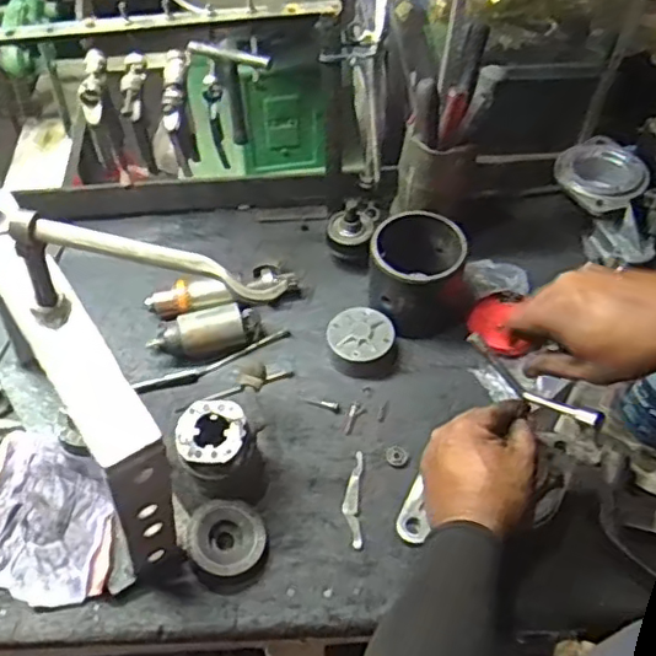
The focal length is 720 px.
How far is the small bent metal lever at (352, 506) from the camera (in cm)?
77.4
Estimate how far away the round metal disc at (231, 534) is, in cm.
74.7
